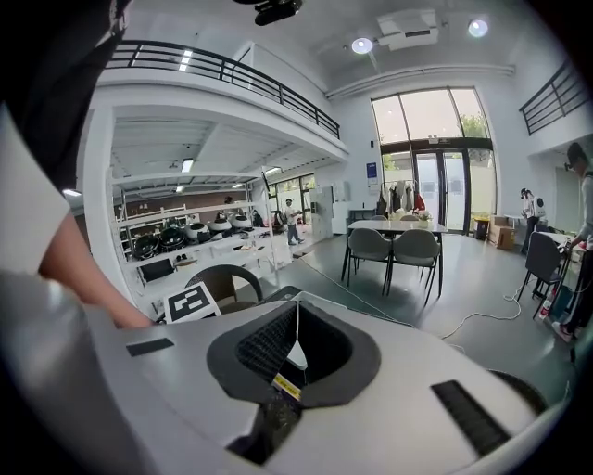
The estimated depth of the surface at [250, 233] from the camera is 78.9in.
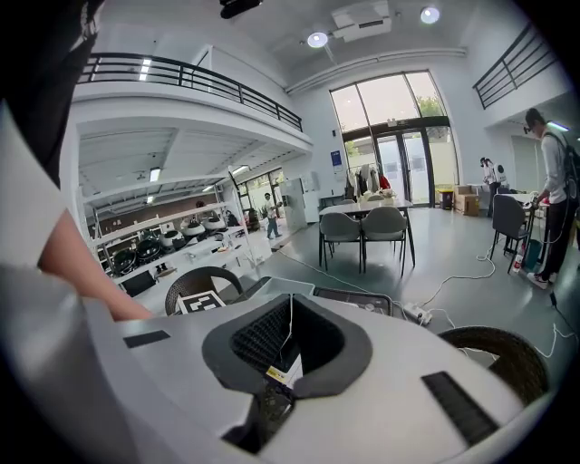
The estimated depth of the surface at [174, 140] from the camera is 64.7in.
